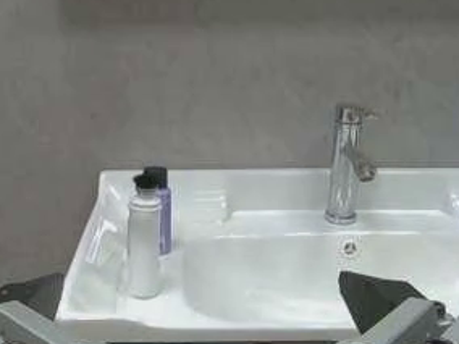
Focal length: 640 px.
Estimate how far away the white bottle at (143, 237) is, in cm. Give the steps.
Actual span: about 15.0 cm
Endpoints: (143, 175), (143, 297)
Apparent span = 297 - 175 = 122 px
Depth = focal length * actual span / apparent span = 640 * 15.0 / 122 = 78.7 cm
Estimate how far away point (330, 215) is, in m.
1.04
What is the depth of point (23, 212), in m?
1.11
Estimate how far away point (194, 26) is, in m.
1.04
